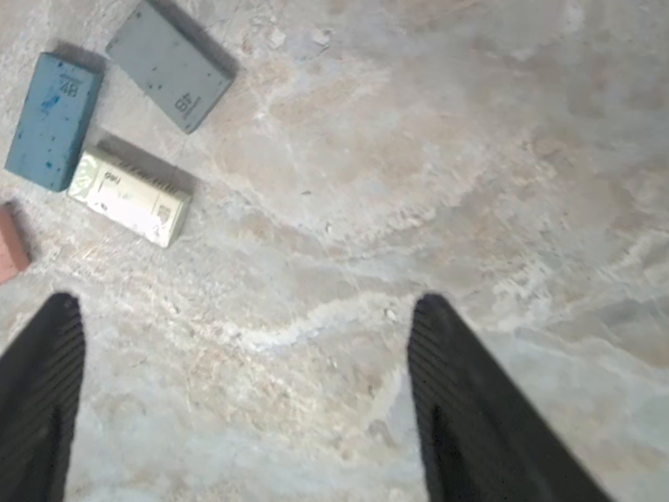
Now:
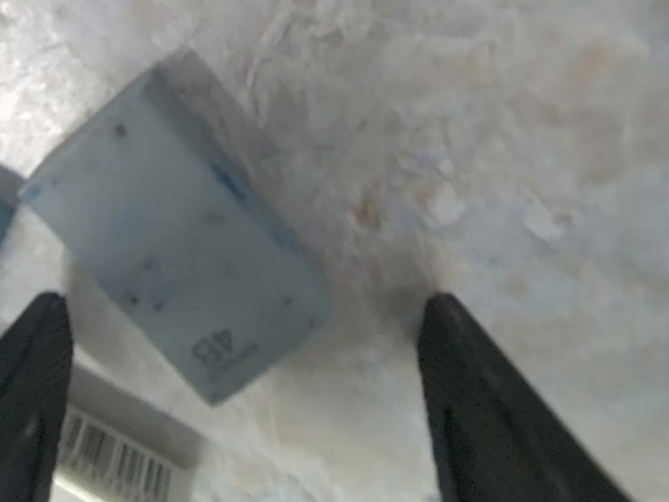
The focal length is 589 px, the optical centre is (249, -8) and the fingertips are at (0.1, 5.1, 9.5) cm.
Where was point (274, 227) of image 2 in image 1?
[202, 49]
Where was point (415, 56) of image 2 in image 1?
out of view
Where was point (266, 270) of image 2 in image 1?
[198, 62]
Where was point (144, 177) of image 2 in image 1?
[149, 32]
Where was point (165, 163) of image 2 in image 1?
[156, 25]
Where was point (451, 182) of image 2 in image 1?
[277, 25]
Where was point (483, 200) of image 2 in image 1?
[292, 31]
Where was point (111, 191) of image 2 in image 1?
[137, 39]
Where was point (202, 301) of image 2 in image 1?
[176, 81]
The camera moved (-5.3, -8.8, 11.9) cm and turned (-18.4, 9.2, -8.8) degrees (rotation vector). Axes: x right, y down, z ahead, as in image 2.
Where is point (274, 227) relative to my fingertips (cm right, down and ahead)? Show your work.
In image 1: (202, 49)
Lens distortion: small
With the camera's turn undone = (202, 49) rotated by (18.4, -9.2, 8.8) degrees = (108, -159)
Parallax in y = -159 - 227 = -386 px
Pixels from centre = -159 - (-8) = -151 px
Depth = (focal length × move down - pixels from centre × move ahead) / parallax = (589 × (-8.8) - (-151) × 11.9) / (-386) = (-5183.2 - (-1796.9)) / (-386) = -3386.3 / (-386) = 8.8 cm
Right of the camera ≈ 0.4 cm
Down from the camera ≈ 3.3 cm
Offset = (right, down, depth) - fingertips = (0.4, 3.3, 8.8) - (0.1, 5.1, 9.5) = (0.3, -1.8, -0.7) cm
Between the fingers? no
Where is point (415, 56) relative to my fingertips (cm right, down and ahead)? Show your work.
In image 1: out of view, so can't triangulate
Estimated depth ≈ 8.9 cm
Right of the camera = (x - centre x) × depth / focal length = (415 - 249) × 8.9 / 589 = 2.5 cm
Down from the camera = (y - centre y) × depth / focal length = (56 - (-8)) × 8.9 / 589 = 1.0 cm
Offset = (right, down, depth) - fingertips = (2.5, 1.0, 8.9) - (0.1, 5.1, 9.5) = (2.4, -4.1, -0.6) cm
Between the fingers? no
